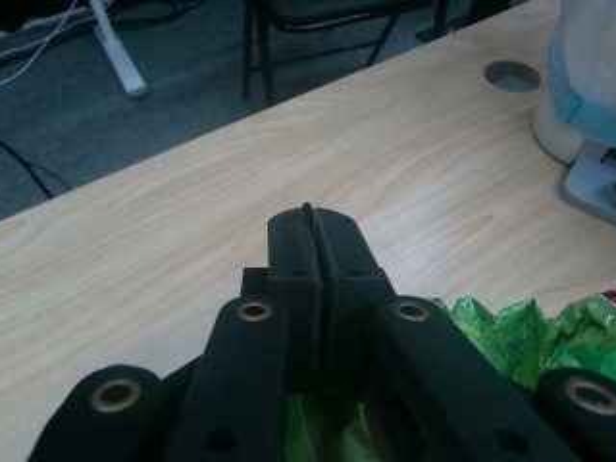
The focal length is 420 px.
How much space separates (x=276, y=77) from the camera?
1.34m

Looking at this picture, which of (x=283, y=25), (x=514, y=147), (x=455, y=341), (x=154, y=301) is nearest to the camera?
(x=455, y=341)

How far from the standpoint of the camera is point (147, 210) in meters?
0.31

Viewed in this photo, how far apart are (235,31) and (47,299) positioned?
58.96 inches

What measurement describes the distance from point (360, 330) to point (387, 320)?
12mm

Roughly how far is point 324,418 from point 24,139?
1453 millimetres

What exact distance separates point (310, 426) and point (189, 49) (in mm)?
1604

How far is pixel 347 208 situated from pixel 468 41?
25.3 cm

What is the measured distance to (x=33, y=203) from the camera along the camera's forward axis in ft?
3.48

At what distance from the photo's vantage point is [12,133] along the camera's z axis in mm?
1218

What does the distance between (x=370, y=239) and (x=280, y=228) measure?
192mm

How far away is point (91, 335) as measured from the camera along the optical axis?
0.813 ft

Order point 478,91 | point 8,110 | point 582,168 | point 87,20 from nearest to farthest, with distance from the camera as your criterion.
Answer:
point 582,168, point 478,91, point 8,110, point 87,20

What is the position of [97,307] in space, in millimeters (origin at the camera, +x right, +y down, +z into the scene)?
(-137, 49, 259)

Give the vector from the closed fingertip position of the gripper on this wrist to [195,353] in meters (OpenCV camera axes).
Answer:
(-0.066, 0.065, 0.129)

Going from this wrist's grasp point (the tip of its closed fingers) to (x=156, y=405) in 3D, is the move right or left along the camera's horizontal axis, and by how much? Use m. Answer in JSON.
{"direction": "left", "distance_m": 0.020}

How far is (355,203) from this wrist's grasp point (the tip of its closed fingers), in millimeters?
204

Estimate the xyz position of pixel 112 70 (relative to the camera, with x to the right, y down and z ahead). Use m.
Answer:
(-0.685, -0.564, 1.403)

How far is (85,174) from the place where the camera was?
1124 mm

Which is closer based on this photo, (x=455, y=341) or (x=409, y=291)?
(x=455, y=341)

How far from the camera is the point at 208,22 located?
1.58 metres

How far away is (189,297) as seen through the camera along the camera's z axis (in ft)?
0.87

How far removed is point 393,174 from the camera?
13.01 inches

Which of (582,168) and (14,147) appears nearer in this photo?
(582,168)

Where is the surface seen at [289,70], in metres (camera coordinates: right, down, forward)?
(-0.062, -0.526, 1.367)

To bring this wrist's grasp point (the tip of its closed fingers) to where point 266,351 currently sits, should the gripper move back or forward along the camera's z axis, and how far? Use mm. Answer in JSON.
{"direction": "back", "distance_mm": 50}
